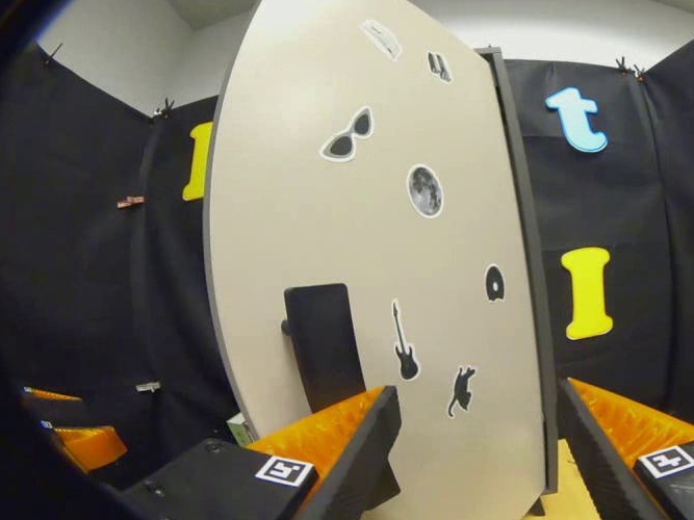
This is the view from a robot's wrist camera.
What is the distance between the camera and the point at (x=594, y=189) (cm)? 81.1 cm
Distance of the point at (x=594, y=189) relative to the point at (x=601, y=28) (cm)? 93.4 cm
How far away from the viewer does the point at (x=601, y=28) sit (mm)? 779 mm
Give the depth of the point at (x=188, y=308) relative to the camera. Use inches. 34.2 in
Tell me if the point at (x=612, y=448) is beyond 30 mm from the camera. Yes
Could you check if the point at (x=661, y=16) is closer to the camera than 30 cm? No
